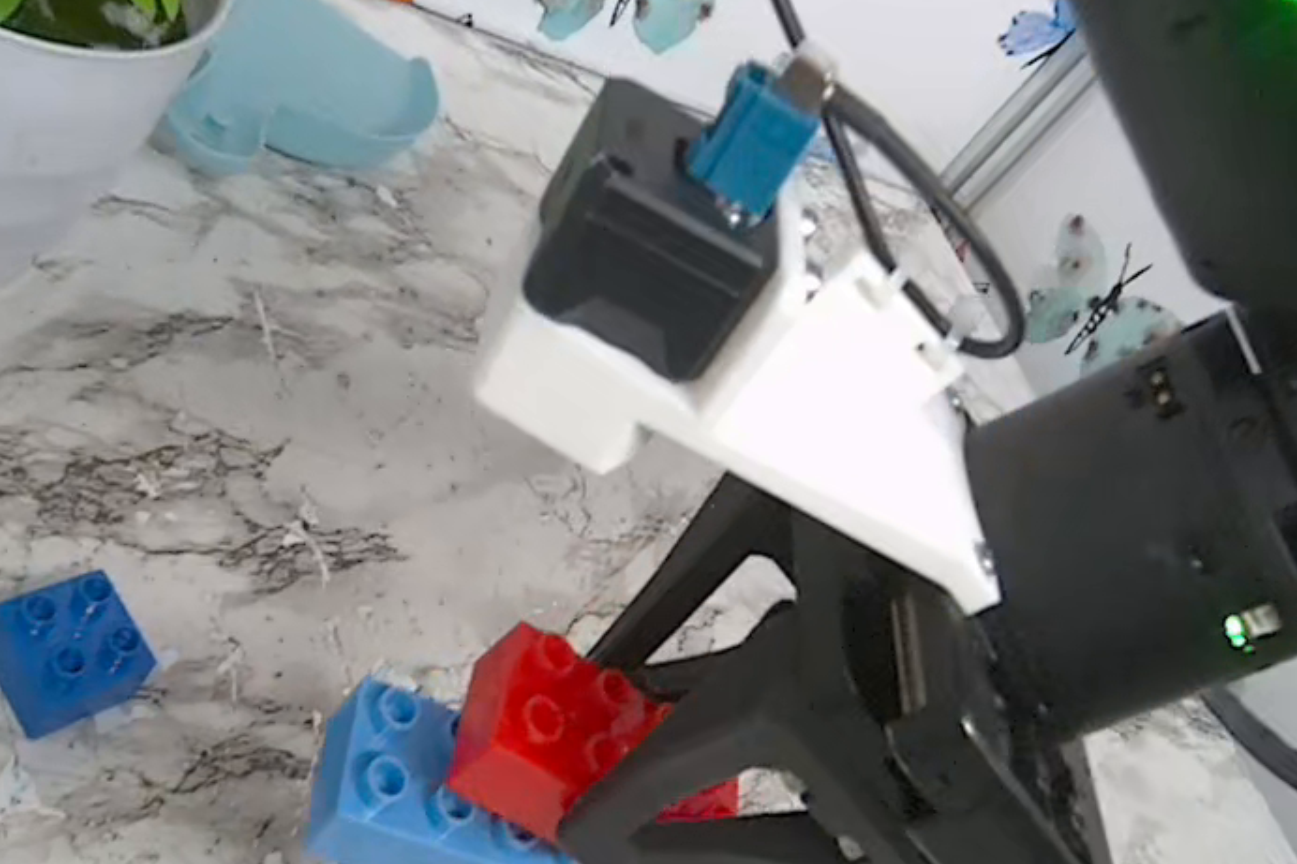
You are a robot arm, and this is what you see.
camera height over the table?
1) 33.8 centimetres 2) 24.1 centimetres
1)
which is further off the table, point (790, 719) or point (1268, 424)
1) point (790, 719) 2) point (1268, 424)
2)
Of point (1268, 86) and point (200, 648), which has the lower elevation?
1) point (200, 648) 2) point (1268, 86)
1)
